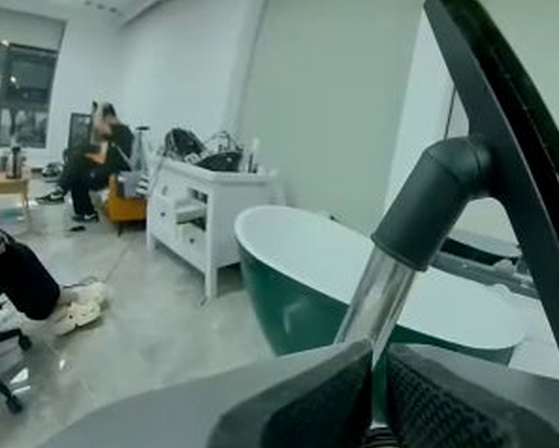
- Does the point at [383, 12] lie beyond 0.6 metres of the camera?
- Yes.
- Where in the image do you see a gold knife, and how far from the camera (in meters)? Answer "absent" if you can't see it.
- absent
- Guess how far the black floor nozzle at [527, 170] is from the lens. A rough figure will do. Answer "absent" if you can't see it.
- Roughly 0.09 metres.
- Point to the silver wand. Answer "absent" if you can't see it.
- [381, 285]
